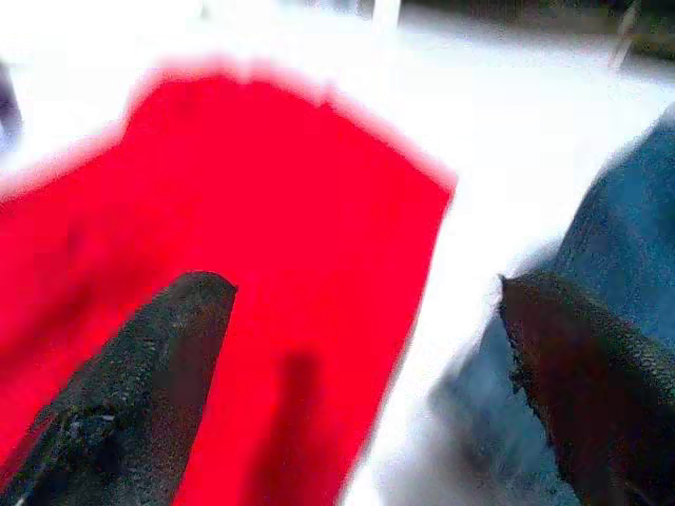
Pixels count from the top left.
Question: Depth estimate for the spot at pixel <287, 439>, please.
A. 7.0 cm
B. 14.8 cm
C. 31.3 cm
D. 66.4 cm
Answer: B.

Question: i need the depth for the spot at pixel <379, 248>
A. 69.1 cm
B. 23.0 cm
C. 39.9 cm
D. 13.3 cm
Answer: B.

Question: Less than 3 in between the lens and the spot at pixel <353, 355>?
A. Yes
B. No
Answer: B.

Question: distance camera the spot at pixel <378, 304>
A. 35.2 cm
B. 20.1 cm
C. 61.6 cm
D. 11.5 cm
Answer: B.

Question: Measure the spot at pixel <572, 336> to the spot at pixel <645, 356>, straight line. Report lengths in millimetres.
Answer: 13 mm

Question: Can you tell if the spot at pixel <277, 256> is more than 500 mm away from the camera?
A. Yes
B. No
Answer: B.

